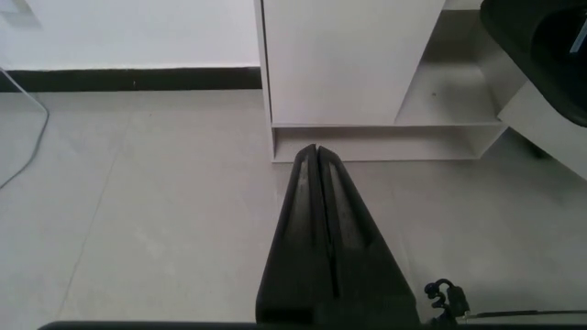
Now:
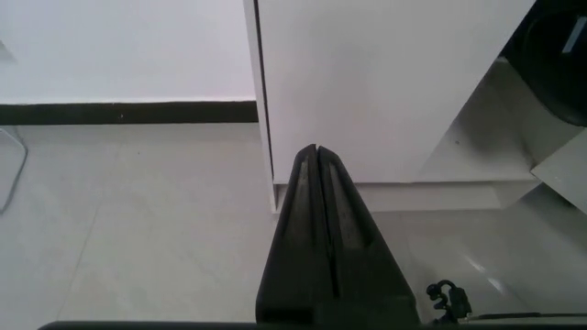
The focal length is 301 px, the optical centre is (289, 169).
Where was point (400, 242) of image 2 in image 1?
[386, 186]
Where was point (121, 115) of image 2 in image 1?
[134, 82]
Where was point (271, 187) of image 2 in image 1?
[271, 132]
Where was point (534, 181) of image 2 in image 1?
[501, 125]
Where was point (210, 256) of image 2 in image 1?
[217, 198]
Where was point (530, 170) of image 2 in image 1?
[496, 115]
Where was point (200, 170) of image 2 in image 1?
[206, 129]
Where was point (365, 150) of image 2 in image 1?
[351, 91]
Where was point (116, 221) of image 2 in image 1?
[132, 171]
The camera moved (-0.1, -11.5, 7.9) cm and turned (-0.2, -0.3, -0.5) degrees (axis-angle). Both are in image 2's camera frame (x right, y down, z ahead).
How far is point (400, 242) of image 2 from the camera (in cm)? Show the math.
Same point in image 1: (386, 186)
Lens distortion: small
Corrected for the turn = (386, 186) rotated by (0.2, 0.3, 0.5) degrees = (388, 186)
Disparity in y = 186 - 242 = -56 px
Pixels from centre = 186 - 169 = 17 px
Depth = (focal length * move down - pixels from centre * move ahead) / disparity = (301 * (-11.5) - 17 * 7.9) / (-56) = (-3461.5 - 134.3) / (-56) = -3595.8 / (-56) = 64.2 cm
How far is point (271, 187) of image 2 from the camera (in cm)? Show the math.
Same point in image 1: (271, 132)
Lens distortion: small
Corrected for the turn = (271, 132) rotated by (0.2, 0.3, 0.5) degrees = (273, 131)
Disparity in y = 131 - 187 = -56 px
Pixels from centre = 131 - 169 = -38 px
Depth = (focal length * move down - pixels from centre * move ahead) / disparity = (301 * (-11.5) - (-38) * 7.9) / (-56) = (-3461.5 - (-300.2)) / (-56) = -3161.3 / (-56) = 56.5 cm
